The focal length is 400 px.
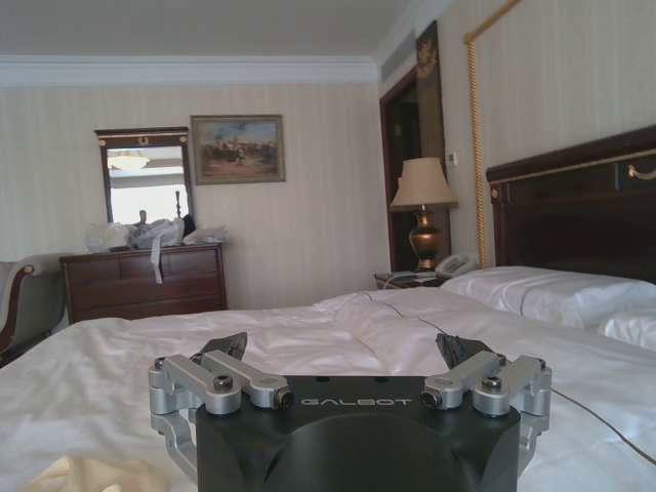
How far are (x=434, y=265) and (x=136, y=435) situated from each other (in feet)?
7.264

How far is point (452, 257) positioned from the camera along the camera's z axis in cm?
239.8

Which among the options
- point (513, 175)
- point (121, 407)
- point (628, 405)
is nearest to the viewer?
point (628, 405)

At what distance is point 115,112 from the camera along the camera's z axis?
3.459 metres

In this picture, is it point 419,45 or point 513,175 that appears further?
point 419,45

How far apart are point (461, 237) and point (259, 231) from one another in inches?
73.19

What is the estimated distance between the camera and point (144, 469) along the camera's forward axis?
618 mm

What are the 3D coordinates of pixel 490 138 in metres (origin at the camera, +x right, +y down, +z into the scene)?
(0.949, -0.622, 2.262)

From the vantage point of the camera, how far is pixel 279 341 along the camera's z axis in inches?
49.93

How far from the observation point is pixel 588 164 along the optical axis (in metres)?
1.570

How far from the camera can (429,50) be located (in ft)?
9.216

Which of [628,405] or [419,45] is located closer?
[628,405]

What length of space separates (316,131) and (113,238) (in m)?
2.008

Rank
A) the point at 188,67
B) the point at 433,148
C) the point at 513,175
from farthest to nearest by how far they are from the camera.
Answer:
the point at 188,67
the point at 433,148
the point at 513,175

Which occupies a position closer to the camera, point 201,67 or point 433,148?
point 433,148

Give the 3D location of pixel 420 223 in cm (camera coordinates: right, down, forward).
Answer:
(64.2, -16.1, 263.5)

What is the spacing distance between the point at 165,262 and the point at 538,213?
8.439 ft

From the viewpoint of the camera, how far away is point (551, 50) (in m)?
1.776

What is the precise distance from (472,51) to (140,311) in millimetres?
2912

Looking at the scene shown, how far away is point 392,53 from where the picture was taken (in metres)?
3.510

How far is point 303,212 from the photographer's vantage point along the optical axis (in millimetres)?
3817

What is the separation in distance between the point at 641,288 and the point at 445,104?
1804 mm

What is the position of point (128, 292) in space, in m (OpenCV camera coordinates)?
(-1.491, 0.339, 3.066)
